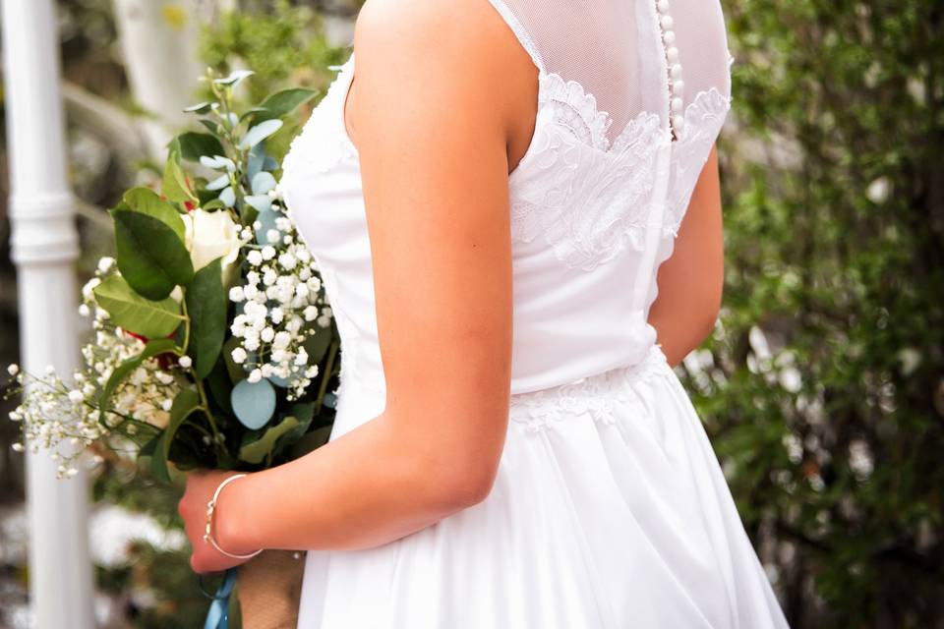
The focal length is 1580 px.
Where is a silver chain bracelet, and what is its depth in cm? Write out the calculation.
Location: (210, 521)
Opposite edges: (217, 486), (227, 556)
Size in the image = sqrt((227 - 217)**2 + (556 - 486)**2) = 71 px
True size ~ 5.3 cm
Depth = focal length * true size / size in the image = 1580 * 5.3 / 71 = 117.9 cm
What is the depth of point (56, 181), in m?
1.677
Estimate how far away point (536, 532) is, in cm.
112.9
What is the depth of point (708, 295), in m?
1.367
